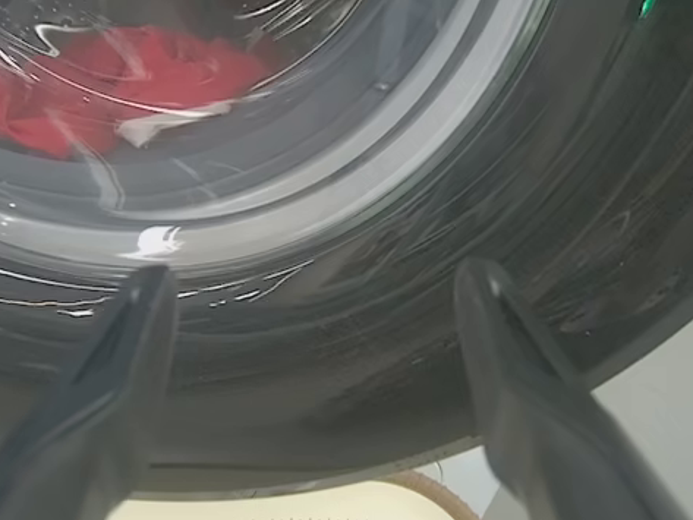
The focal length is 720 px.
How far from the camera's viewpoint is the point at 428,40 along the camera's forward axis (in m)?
0.314

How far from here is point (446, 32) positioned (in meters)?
0.306

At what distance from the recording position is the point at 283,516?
1.521 feet

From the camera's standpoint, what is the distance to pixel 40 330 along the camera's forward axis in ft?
1.002

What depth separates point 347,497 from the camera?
46.8 cm

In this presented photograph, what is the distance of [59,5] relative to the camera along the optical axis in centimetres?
33.3

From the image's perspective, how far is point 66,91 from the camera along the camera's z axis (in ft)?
1.128
